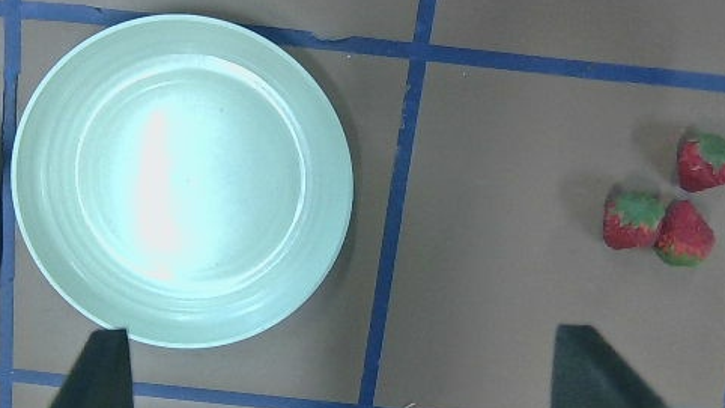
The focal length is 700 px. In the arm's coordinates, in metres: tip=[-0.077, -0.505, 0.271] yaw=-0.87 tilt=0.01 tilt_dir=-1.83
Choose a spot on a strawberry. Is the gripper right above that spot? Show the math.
Strawberry: pixel (707, 158)
Spot straight below the gripper: (317, 145)
Error right in the image: about 0.222 m
Error up in the image: about -0.010 m
Image right, in the arm's axes = (cos(yaw), sin(yaw)) = (cos(-0.87), sin(-0.87)) = (0.645, -0.764)
Image up, in the arm's axes = (-sin(yaw), cos(yaw)) = (0.764, 0.645)
Move = error right * image right + error up * image up = 0.222 * (0.645, -0.764) + (-0.010) * (0.764, 0.645) = (0.136, -0.176) m
Goal = tip + move = (-0.077, -0.505) + (0.136, -0.176) = (0.059, -0.681) m
Length of the move = sqrt(0.136^2 + (-0.176)^2) = 0.222 m
Lined up (within 0.02 m)? 0.222 >= 0.02, so no
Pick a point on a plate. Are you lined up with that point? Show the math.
Plate: pixel (182, 163)
Spot straight below the gripper: (317, 145)
Error right in the image: about -0.081 m
Error up in the image: about -0.012 m
Image right, in the arm's axes = (cos(yaw), sin(yaw)) = (cos(-0.87), sin(-0.87)) = (0.645, -0.764)
Image up, in the arm's axes = (-sin(yaw), cos(yaw)) = (0.764, 0.645)
Move = error right * image right + error up * image up = -0.081 * (0.645, -0.764) + (-0.012) * (0.764, 0.645) = (-0.061, 0.054) m
Goal = tip + move = (-0.077, -0.505) + (-0.061, 0.054) = (-0.138, -0.451) m
Length of the move = sqrt((-0.061)^2 + 0.054^2) = 0.081 m
Lined up (within 0.02 m)? 0.081 >= 0.02, so no
